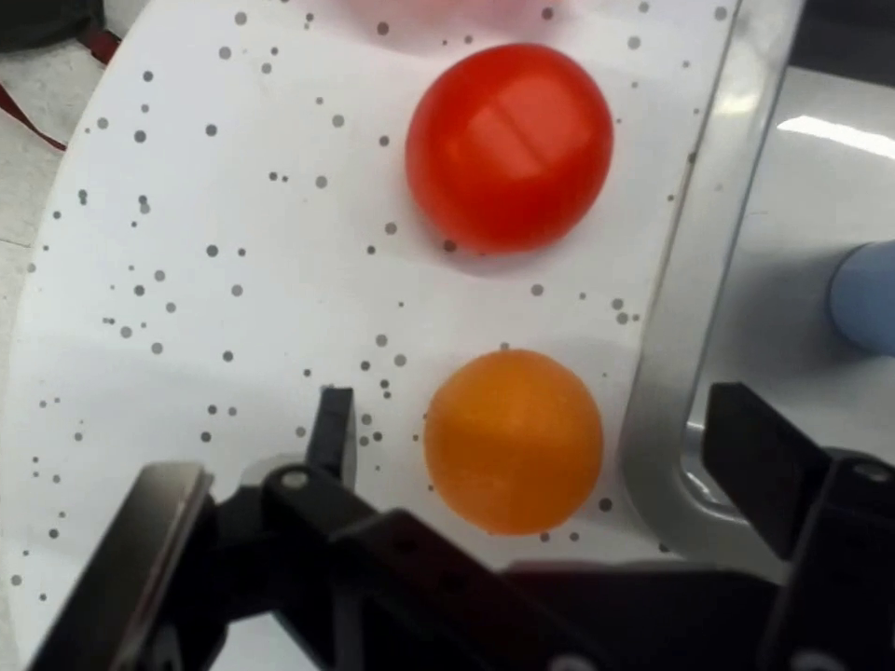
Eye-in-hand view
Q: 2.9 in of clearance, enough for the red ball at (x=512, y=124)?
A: yes
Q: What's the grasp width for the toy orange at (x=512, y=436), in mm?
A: ~39 mm
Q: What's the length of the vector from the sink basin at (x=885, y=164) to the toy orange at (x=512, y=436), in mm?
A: ~177 mm
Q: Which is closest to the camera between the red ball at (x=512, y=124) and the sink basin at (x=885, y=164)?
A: the red ball
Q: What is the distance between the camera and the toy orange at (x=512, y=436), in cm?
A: ~14.4 cm
